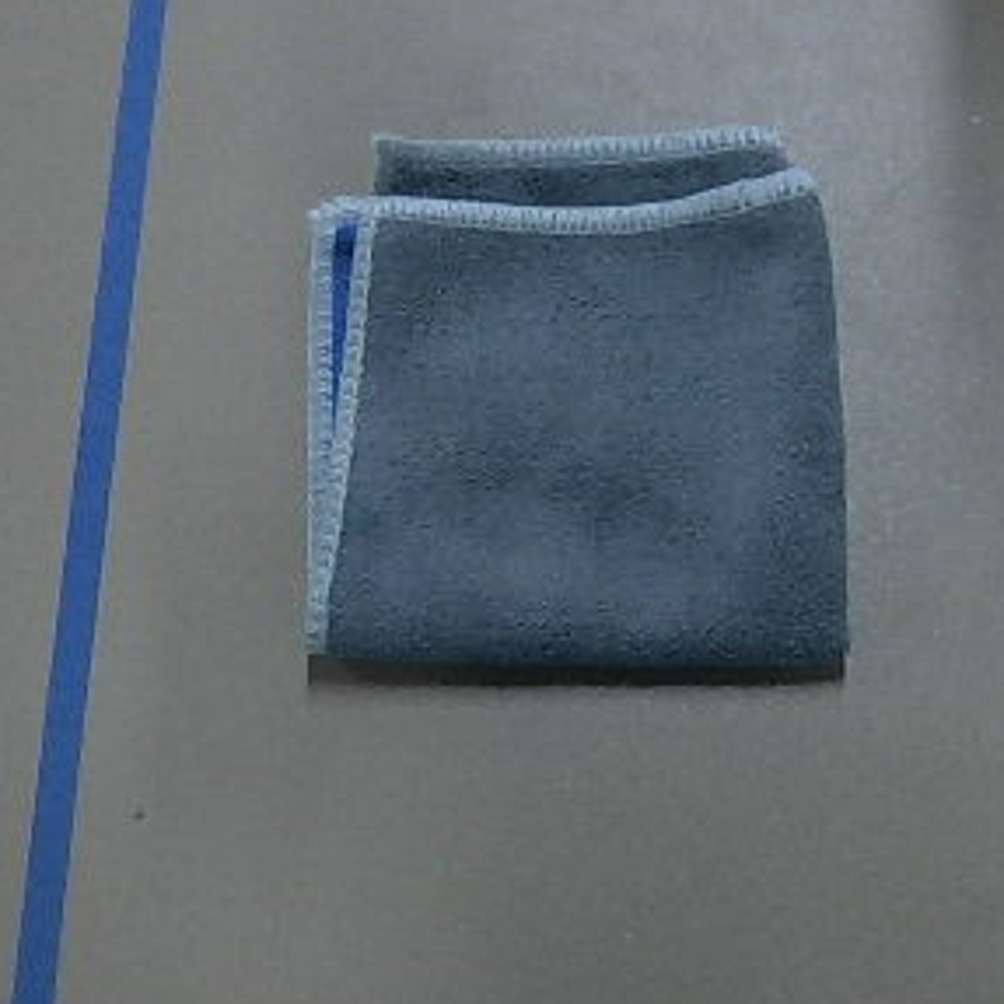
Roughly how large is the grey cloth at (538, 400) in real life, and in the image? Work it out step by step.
Real span: about 12.6 cm
Endpoints: (313, 400), (837, 400)
Apparent span = 837 - 313 = 524 px
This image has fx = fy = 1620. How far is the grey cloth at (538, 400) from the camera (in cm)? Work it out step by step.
Depth = focal length * real span / apparent span = 1620 * 12.6 / 524 = 39.0 cm
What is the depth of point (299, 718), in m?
0.382
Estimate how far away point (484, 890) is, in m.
0.367
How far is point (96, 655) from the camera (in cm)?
39.1
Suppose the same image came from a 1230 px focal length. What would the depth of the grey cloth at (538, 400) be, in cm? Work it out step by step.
Depth = focal length * real span / apparent span = 1230 * 12.6 / 524 = 29.6 cm
